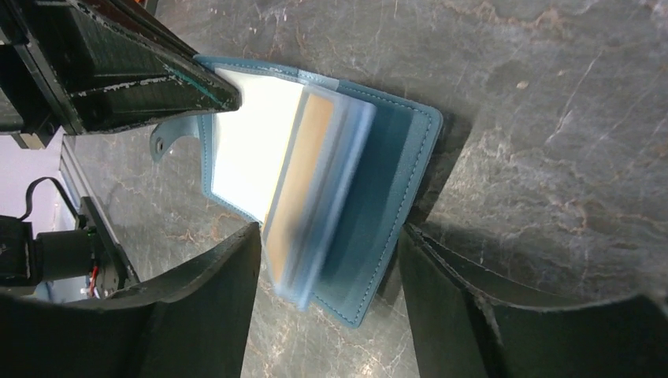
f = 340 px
From fingertips to the steel-blue card holder at (x=402, y=138), what's the distance?
5.0cm

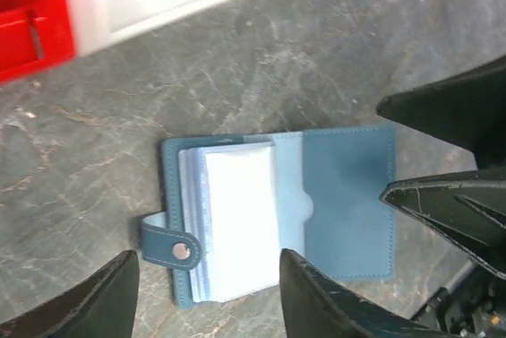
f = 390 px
From fingertips to the card holder at (x=334, y=162), what's the distance?
14.0cm

